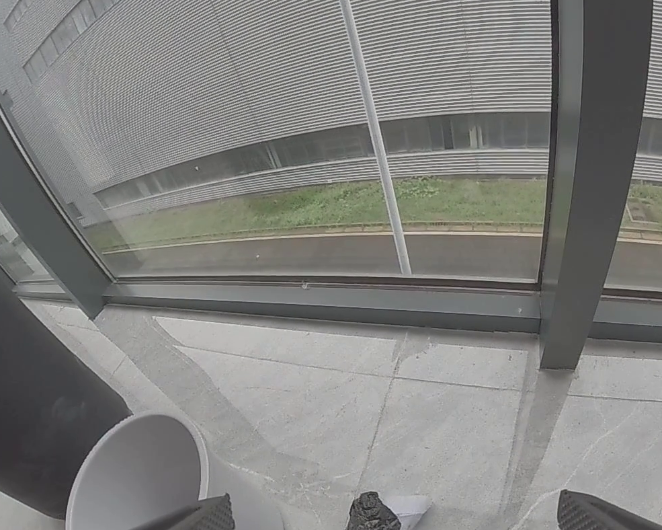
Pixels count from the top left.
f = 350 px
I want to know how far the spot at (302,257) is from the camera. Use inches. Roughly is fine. 32 inches
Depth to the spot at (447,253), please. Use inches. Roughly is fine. 26 inches
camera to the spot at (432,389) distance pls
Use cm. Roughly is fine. 56 centimetres
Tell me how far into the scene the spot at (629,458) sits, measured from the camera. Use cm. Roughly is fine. 34 centimetres
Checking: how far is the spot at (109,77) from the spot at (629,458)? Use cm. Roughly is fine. 118 centimetres
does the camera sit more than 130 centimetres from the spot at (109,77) no
